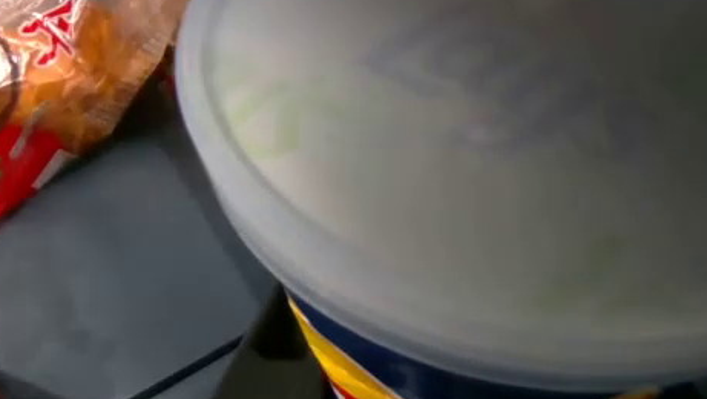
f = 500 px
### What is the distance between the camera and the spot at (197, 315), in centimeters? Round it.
29 cm

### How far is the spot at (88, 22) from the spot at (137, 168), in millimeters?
97 mm

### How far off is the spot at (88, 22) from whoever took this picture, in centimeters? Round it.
31 cm

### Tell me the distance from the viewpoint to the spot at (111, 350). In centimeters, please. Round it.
28 cm

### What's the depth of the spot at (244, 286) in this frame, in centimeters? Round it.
30 cm

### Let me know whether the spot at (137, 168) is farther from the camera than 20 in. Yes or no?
no

